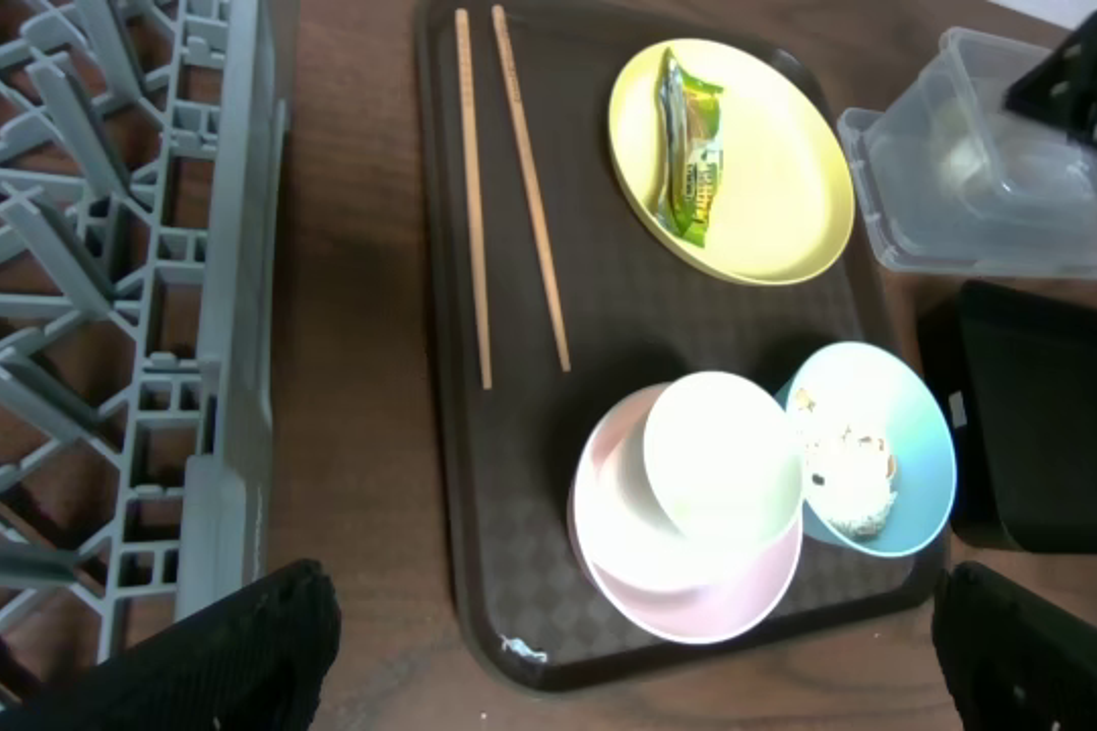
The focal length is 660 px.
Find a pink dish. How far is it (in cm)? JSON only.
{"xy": [699, 616], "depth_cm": 30.6}
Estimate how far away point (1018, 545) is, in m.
0.41
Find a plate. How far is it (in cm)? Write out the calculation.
Location: (785, 202)
Edges: (620, 72), (836, 257)
Size in the image = √((836 − 620)² + (257 − 72)²) = 284 px
Real size ≈ 18.6 cm
Distance from the camera = focal length × real size ÷ size in the image = 660 × 18.6 ÷ 284 = 43.2 cm
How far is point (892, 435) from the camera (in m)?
0.42
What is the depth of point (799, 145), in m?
0.47
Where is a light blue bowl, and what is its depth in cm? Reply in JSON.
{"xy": [854, 376], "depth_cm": 40.7}
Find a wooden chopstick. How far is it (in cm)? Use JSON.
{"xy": [555, 317], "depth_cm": 35.8}
